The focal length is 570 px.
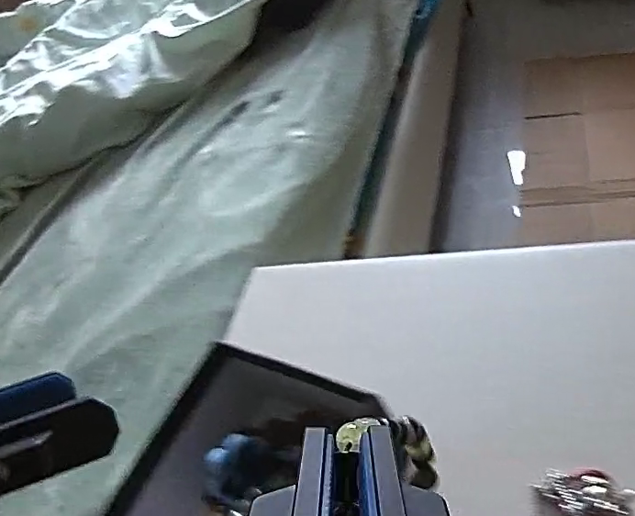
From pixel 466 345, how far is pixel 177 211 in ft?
1.071

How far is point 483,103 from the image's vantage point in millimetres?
1198

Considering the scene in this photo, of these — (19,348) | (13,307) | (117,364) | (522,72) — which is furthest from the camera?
(522,72)

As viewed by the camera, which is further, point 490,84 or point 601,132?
point 490,84

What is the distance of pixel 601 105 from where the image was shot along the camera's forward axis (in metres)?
1.032

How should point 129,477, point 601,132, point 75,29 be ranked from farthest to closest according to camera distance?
point 75,29
point 601,132
point 129,477

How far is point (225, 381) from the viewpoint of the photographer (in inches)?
11.71

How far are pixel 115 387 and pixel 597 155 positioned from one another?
90.9cm

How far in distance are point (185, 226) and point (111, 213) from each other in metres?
0.138

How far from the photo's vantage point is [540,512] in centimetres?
21.7

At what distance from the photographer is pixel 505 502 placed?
228 mm

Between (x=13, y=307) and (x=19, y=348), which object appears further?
(x=13, y=307)

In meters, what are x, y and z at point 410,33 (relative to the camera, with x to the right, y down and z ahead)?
(0.150, -0.373, 0.880)

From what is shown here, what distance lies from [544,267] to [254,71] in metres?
0.499

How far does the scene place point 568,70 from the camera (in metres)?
1.156

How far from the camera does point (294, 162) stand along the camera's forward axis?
1.700 feet

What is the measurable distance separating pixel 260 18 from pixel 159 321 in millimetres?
477

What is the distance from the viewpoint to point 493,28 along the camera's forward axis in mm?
1407

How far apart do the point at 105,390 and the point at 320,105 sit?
35.6 cm

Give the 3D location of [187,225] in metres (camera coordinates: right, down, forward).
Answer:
(-0.116, -0.030, 0.498)

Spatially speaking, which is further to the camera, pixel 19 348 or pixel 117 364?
pixel 19 348

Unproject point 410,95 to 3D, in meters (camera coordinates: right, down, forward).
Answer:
(0.139, -0.248, 0.830)

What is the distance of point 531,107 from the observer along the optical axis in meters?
1.120
